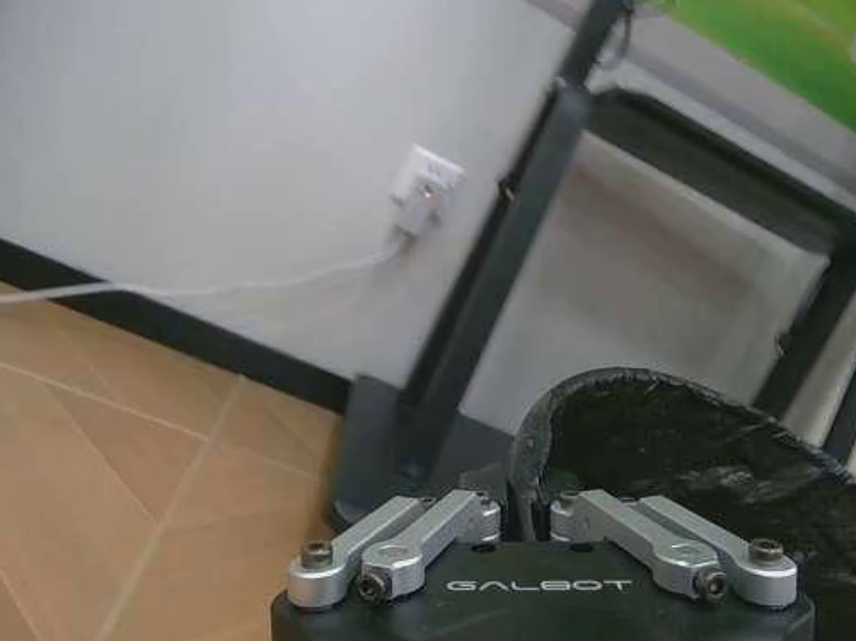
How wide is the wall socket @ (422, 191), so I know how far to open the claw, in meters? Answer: 0.087 meters
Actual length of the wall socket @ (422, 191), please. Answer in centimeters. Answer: 12.5 centimeters
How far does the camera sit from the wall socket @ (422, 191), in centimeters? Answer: 99.2 centimeters
